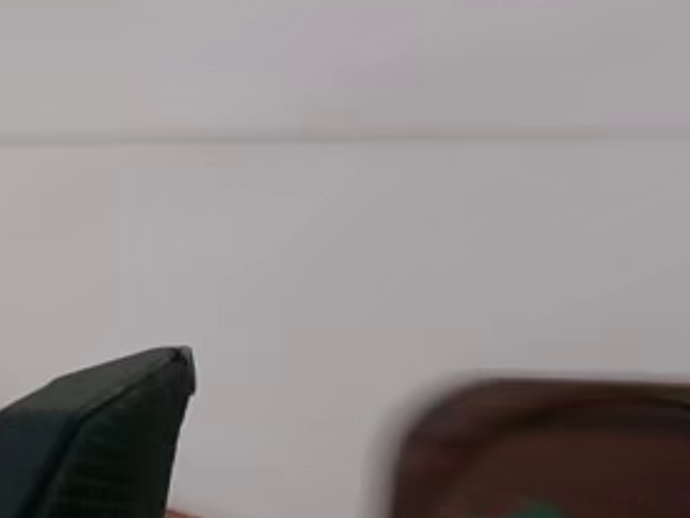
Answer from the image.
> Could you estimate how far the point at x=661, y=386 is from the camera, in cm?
18.4 centimeters
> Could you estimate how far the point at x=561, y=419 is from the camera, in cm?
18.1 centimeters
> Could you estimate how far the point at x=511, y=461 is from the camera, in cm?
17.6 centimeters
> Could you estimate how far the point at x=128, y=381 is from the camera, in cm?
8.8 centimeters
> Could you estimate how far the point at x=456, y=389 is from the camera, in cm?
19.0 centimeters
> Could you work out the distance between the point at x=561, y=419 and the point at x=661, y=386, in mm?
21 millimeters
